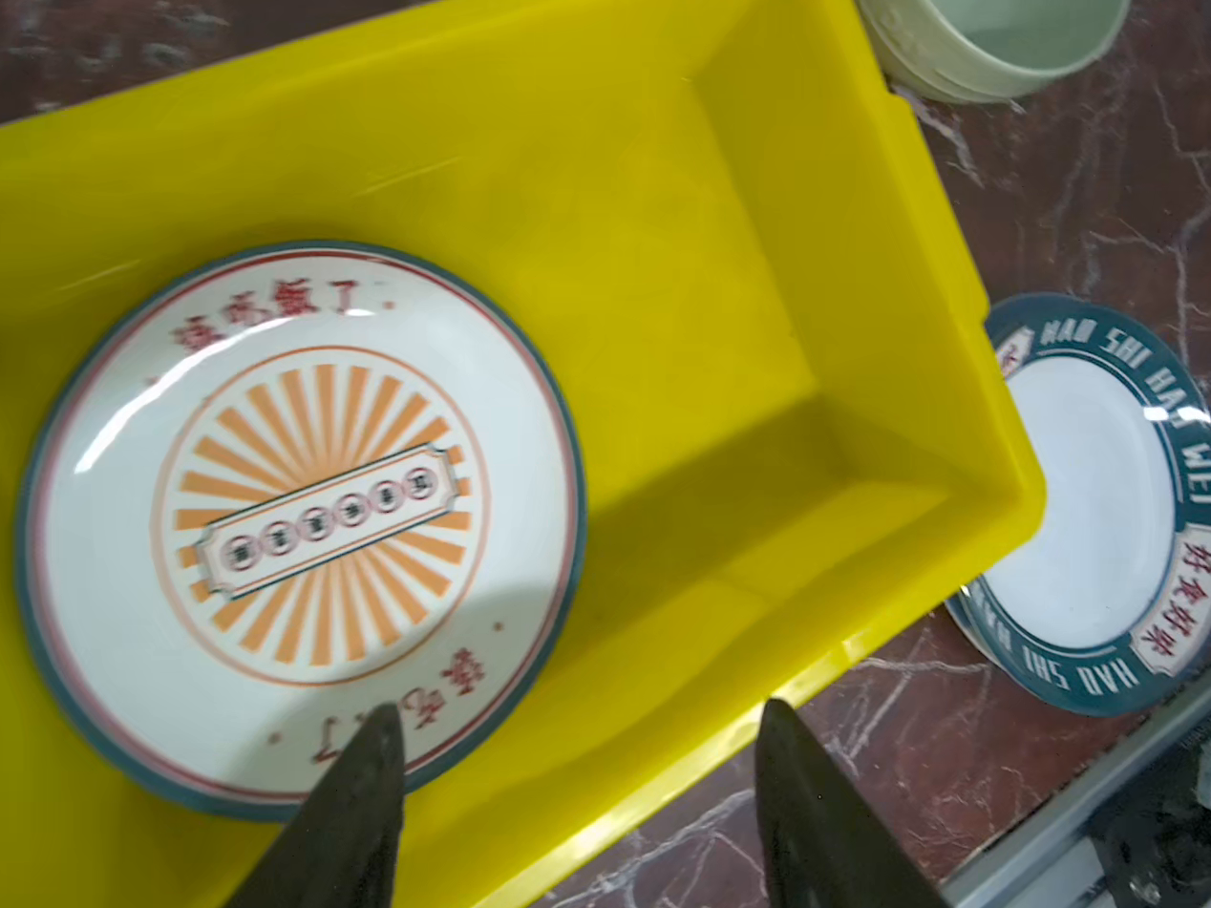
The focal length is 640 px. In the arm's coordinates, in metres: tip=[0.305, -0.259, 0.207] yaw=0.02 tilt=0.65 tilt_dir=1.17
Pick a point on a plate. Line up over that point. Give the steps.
Plate: pixel (304, 527)
Where the gripper would land: (444, 551)
Gap right in the picture ~ -0.054 m
Gap up in the picture ~ 0.011 m
Picture right, in the arm's axes = (cos(yaw), sin(yaw)) = (cos(0.02), sin(0.02)) = (1.000, 0.020)
Picture up, in the arm's axes = (-sin(yaw), cos(yaw)) = (-0.020, 1.000)
Move = gap right * picture right + gap up * picture up = -0.054 * (1.000, 0.020) + 0.011 * (-0.020, 1.000) = (-0.054, 0.010) m
Target = tip + move = (0.305, -0.259) + (-0.054, 0.010) = (0.251, -0.249) m
Distance to move = sqrt((-0.054)**2 + 0.010**2) = 0.055 m
Lined up already (within 0.02 m)? 0.055 >= 0.02, so no
